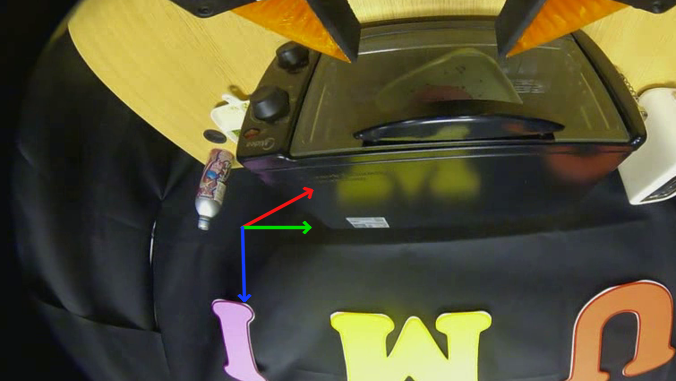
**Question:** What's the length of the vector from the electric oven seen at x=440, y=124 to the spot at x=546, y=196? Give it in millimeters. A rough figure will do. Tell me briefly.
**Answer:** Just about 158 mm.

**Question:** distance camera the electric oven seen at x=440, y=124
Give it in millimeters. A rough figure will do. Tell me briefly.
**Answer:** Estimated at 148 mm.

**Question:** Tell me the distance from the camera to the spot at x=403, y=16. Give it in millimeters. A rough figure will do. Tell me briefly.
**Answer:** The depth is 233 mm.

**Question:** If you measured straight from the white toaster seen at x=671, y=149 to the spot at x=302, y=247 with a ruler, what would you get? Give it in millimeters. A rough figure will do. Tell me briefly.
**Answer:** Best guess: 684 mm.

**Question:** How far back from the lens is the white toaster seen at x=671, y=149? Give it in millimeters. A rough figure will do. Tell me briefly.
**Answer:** It's 165 mm away.

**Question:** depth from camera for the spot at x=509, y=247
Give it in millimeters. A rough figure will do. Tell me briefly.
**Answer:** Roughly 432 mm from the viewpoint.

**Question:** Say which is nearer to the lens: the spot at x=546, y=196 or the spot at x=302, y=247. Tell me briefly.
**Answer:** Should be the spot at x=546, y=196.

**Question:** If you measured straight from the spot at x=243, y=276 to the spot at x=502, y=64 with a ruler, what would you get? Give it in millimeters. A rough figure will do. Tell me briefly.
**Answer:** Around 692 mm.

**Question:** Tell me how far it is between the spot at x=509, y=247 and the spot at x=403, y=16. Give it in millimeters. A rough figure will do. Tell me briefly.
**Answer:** My estimate is 449 mm.

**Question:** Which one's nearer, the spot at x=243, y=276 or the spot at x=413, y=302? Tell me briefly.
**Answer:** The spot at x=413, y=302, I think.

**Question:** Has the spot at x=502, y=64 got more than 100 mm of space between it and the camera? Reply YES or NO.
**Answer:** YES

